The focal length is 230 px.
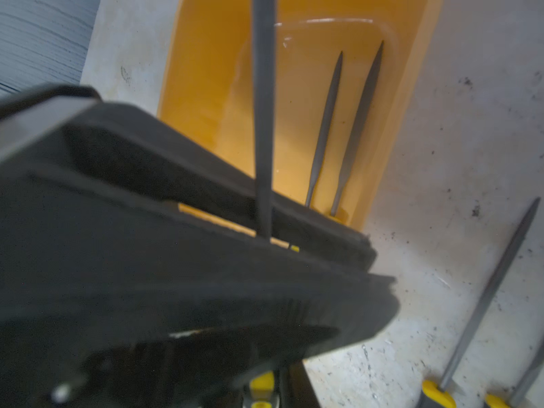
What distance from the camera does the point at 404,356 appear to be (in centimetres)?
15.6

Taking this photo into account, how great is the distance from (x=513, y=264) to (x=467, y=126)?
78 mm

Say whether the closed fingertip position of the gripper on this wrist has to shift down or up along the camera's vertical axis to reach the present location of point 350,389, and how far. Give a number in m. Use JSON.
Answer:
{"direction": "down", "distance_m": 0.077}

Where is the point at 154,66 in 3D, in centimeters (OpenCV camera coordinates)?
(-15.0, -16.2, 28.9)

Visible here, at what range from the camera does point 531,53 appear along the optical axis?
0.436 feet

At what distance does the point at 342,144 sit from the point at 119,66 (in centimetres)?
34.5

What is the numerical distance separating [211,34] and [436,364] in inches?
10.56

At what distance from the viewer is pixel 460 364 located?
0.469 feet

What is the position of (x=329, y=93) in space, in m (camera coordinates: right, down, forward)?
(0.044, -0.078, 0.179)

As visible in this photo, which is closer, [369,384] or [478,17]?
[478,17]

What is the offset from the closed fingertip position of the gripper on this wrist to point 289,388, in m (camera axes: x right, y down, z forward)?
(0.009, -0.004, -0.029)

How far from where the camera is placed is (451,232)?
14.6 centimetres

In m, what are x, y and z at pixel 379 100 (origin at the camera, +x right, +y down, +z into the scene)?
(0.074, -0.066, 0.164)

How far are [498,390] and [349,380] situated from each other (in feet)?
0.28

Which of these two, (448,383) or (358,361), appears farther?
(358,361)

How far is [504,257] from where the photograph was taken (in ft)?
0.44

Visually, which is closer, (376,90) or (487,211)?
(487,211)

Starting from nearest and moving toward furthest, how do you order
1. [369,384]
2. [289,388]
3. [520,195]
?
[289,388]
[520,195]
[369,384]

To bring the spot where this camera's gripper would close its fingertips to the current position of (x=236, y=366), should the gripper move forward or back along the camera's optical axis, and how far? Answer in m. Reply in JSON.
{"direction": "back", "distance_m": 0.039}

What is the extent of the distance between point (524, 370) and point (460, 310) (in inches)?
1.47

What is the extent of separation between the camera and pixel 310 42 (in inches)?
7.38

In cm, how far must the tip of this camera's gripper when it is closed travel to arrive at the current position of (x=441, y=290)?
12.3

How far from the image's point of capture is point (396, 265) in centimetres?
15.9

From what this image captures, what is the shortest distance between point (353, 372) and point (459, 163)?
15.2 cm

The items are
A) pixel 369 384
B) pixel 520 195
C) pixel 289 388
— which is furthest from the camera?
pixel 369 384

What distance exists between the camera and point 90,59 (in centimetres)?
36.8

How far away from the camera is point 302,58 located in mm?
191
